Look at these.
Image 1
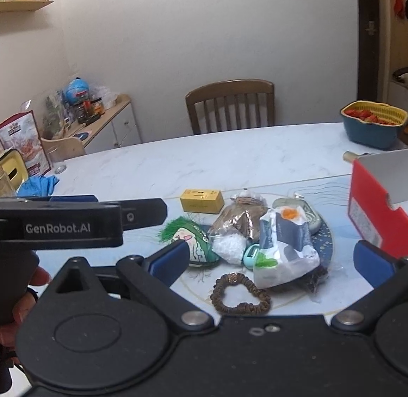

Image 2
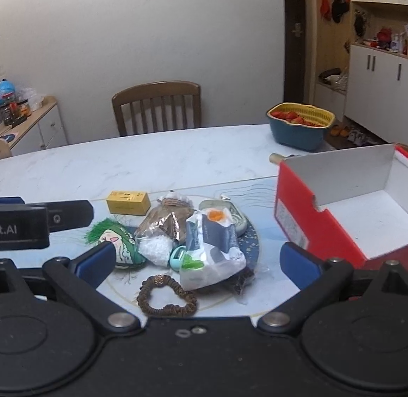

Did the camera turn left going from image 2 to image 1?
yes
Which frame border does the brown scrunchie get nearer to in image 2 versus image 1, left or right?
left
